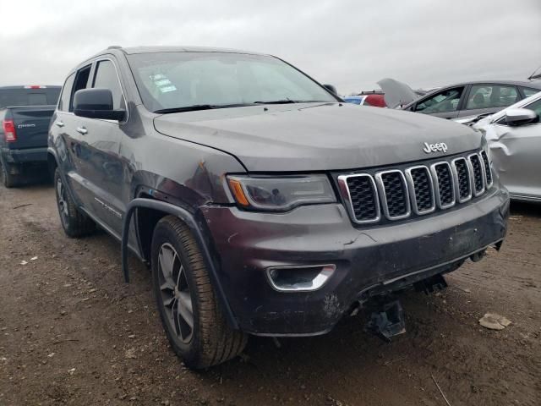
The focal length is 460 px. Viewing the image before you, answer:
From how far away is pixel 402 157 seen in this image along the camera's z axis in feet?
6.76

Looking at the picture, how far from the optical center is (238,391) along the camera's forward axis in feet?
7.45

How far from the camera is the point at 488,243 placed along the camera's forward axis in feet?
7.60

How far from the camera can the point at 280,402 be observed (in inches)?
85.8

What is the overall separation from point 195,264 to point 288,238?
0.51 metres

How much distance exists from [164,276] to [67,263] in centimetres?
220

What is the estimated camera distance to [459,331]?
2.71 m

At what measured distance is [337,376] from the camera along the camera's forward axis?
7.70 feet

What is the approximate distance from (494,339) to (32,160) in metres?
7.82

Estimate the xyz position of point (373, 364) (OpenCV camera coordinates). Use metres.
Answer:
(0.55, 0.86, 2.44)

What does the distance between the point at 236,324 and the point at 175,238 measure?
0.52 m

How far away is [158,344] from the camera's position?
2.72m

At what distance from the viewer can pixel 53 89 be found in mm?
9891

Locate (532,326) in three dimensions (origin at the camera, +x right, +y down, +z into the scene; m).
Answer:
(1.56, 0.73, 2.73)

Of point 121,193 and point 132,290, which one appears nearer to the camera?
point 121,193

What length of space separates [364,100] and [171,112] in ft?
33.8

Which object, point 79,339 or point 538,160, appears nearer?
point 79,339

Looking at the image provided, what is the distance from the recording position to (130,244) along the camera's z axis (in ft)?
9.68

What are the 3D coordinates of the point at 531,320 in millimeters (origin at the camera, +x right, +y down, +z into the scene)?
(1593, 720, 2789)

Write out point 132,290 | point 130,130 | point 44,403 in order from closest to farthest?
point 44,403 < point 130,130 < point 132,290

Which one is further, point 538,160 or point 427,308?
point 538,160

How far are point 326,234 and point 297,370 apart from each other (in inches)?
37.7

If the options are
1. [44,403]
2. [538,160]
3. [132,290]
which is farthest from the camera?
[538,160]
